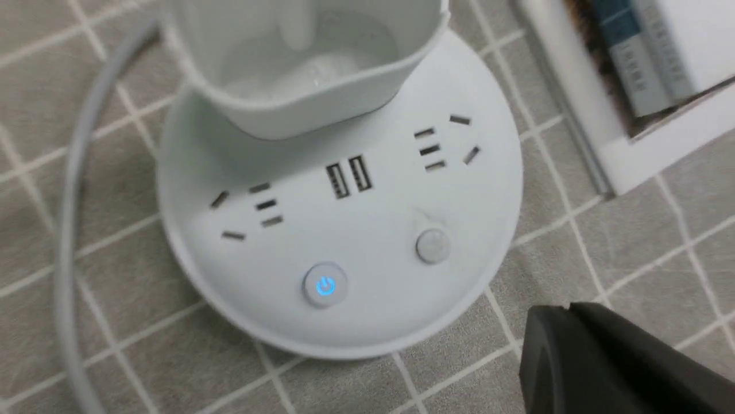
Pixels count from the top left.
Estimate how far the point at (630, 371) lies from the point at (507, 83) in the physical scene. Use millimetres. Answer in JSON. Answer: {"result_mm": 160}
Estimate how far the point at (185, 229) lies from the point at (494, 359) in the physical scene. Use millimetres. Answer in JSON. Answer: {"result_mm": 142}
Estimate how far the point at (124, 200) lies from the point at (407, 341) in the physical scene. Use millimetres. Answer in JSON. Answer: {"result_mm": 128}
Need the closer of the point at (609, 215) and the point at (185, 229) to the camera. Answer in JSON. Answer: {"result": "point at (185, 229)"}
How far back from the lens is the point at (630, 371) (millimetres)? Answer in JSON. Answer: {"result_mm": 91}
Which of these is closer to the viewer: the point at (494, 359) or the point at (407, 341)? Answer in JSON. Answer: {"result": "point at (407, 341)"}
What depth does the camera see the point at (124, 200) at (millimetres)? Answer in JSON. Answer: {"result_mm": 213}
